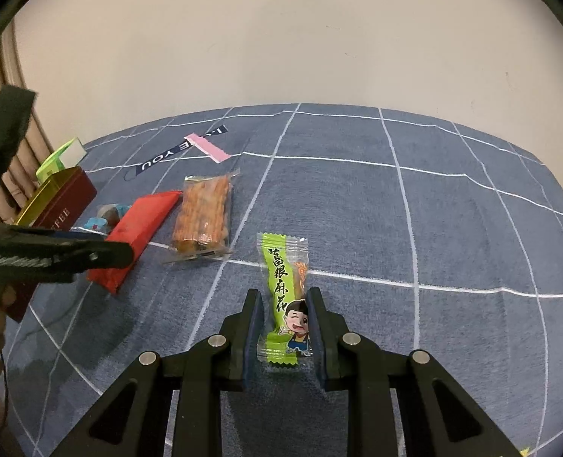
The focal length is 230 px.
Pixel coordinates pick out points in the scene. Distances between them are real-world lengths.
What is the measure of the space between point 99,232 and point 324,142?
0.858 ft

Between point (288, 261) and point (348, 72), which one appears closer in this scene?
point (288, 261)

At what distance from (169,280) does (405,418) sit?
0.514 ft

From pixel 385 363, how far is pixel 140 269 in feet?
0.56

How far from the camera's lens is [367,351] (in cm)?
6.8

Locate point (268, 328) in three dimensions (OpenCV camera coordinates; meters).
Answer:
(-0.007, 0.054, 0.116)

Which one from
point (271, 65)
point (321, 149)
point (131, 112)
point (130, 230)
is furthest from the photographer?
point (131, 112)

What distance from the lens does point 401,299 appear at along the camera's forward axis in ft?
0.39

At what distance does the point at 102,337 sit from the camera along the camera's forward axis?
0.12 meters

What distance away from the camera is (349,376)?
0.06m

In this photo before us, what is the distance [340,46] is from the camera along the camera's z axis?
0.25 metres

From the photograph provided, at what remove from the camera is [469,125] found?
0.26 m

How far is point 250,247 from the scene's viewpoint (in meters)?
0.16

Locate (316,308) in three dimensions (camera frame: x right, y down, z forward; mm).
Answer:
(16, 35, 97)

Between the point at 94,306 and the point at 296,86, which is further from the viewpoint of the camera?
the point at 296,86

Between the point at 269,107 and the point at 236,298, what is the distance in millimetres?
312

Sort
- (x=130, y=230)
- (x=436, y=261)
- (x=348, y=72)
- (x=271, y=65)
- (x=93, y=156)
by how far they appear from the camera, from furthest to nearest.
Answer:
1. (x=93, y=156)
2. (x=271, y=65)
3. (x=348, y=72)
4. (x=130, y=230)
5. (x=436, y=261)

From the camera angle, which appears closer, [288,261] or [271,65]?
[288,261]

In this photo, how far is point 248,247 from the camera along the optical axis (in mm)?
158

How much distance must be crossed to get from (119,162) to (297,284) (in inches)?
14.43

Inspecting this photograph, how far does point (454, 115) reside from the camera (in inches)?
10.22

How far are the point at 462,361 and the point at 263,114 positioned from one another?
0.36 meters

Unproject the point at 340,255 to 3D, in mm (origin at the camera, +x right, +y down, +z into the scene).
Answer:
(38, 17, 144)
